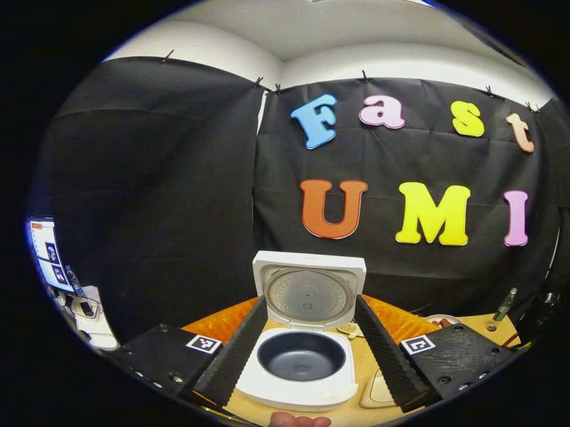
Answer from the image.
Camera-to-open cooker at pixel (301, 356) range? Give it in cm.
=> 36.0 cm
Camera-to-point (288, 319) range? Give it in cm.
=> 42.7 cm
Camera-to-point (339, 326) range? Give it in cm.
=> 39.0 cm
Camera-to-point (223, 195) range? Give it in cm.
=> 90.4 cm
